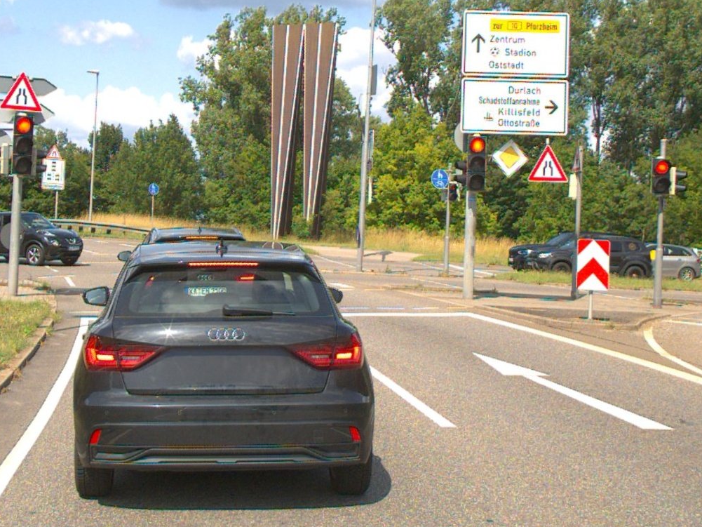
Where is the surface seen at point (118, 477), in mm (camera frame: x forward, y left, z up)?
(5901, 1225, -1073)

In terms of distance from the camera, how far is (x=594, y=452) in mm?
8207

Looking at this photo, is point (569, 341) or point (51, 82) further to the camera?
point (51, 82)

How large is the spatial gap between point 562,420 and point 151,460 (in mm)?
4590

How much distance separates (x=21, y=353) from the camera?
41.4 ft

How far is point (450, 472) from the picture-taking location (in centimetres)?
729

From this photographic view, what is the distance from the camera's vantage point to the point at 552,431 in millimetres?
8957

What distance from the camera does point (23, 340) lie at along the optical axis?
13290 millimetres

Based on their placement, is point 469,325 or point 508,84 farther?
point 508,84

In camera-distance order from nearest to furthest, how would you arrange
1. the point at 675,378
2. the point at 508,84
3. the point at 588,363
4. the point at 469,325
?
the point at 675,378 → the point at 588,363 → the point at 469,325 → the point at 508,84

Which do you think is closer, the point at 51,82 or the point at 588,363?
the point at 588,363

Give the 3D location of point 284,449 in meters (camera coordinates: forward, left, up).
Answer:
(6.02, 0.36, -0.94)

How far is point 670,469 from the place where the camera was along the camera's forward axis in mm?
7744

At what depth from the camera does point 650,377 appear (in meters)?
12.4

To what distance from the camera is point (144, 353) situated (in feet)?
19.9

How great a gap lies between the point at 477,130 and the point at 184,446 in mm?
18965

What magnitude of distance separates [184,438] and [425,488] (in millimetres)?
1616

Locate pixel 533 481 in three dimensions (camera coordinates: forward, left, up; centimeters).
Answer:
(715, -111, -127)

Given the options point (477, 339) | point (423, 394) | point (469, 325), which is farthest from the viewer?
point (469, 325)

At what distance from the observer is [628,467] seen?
7742 millimetres

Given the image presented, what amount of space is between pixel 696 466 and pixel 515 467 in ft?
4.08

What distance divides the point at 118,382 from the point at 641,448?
4152mm

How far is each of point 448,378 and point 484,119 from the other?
1337 centimetres
